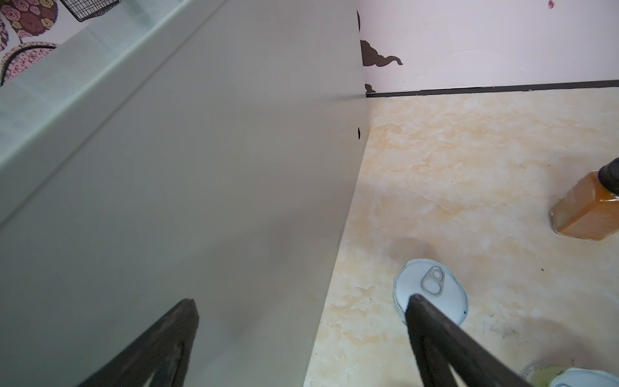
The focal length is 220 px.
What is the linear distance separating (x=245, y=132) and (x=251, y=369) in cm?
18.4

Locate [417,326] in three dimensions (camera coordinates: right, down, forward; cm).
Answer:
(4.7, 5.4, 8.8)

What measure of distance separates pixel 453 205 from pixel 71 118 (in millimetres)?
428

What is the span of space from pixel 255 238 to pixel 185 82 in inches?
4.26

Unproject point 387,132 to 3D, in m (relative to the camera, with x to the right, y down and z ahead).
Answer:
(0.188, -0.103, 0.472)

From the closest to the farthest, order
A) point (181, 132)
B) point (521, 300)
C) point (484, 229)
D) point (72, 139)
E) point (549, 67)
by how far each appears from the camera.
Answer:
1. point (72, 139)
2. point (181, 132)
3. point (521, 300)
4. point (484, 229)
5. point (549, 67)

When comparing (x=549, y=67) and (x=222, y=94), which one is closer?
(x=222, y=94)

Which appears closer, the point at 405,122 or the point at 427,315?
the point at 427,315

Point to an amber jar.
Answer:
(586, 207)

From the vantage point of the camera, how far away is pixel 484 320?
0.267 m

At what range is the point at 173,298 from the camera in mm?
111

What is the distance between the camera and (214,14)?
0.113m

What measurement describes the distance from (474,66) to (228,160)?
1.857 ft

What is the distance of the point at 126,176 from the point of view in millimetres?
88

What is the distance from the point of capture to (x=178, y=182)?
0.107m

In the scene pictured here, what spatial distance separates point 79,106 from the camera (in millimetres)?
73

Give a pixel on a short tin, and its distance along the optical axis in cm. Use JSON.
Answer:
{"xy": [432, 288], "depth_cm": 25.1}

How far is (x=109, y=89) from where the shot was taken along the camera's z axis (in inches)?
3.14

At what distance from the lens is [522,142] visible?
36.5 cm
